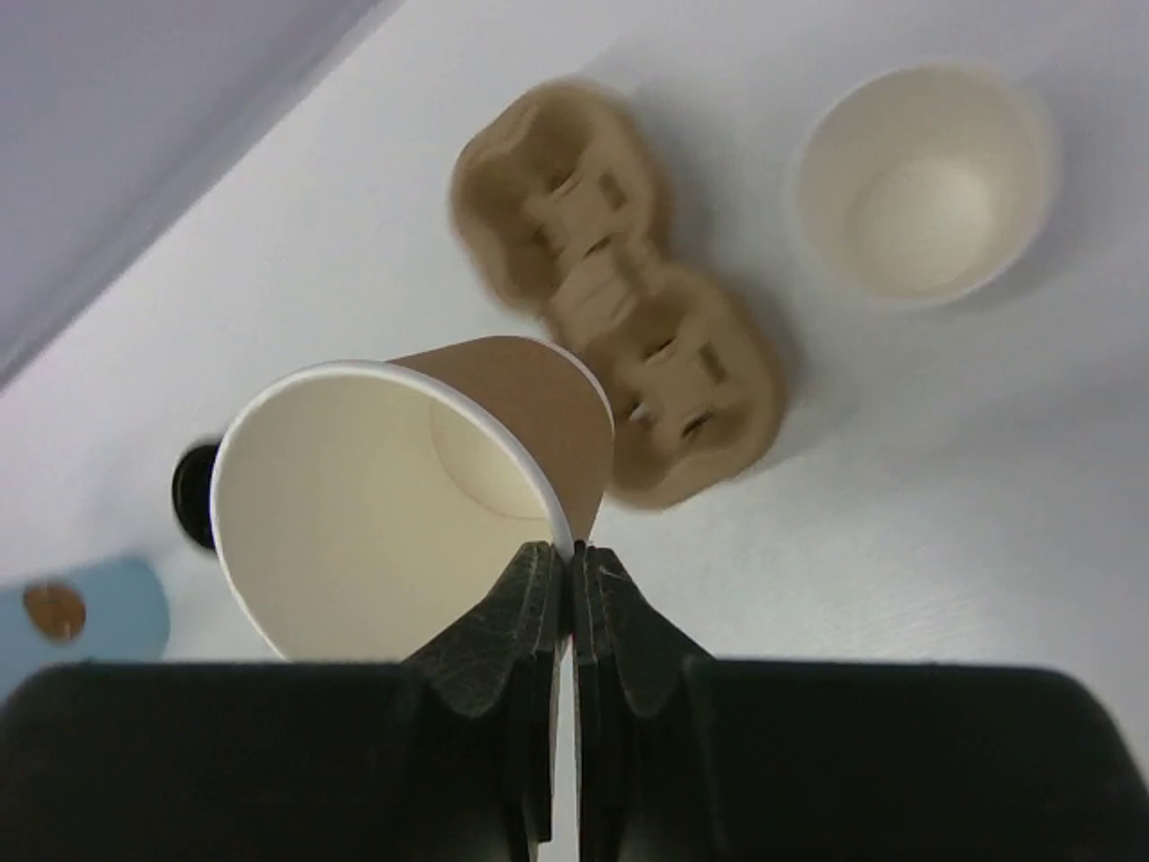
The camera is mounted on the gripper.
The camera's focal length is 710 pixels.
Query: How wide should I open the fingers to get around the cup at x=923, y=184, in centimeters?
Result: about 11.0cm
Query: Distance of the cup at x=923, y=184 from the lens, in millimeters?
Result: about 330mm
